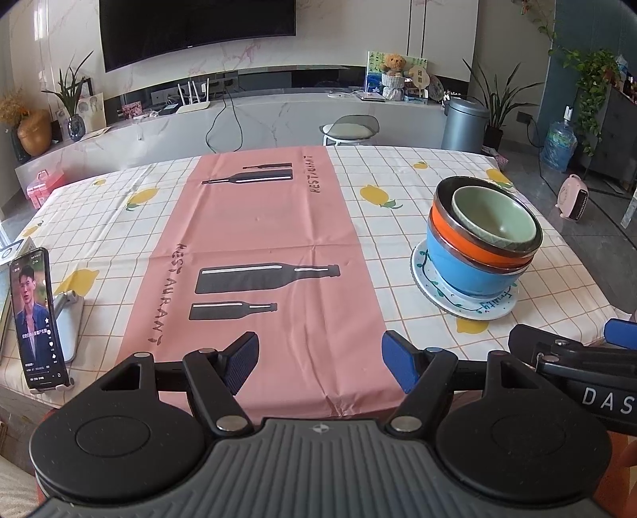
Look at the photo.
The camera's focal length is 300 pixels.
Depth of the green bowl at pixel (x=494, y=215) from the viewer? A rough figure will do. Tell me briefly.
Approximately 29 cm.
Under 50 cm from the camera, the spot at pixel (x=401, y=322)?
yes
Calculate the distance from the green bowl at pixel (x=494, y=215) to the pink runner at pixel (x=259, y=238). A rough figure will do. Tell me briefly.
Around 30 cm.
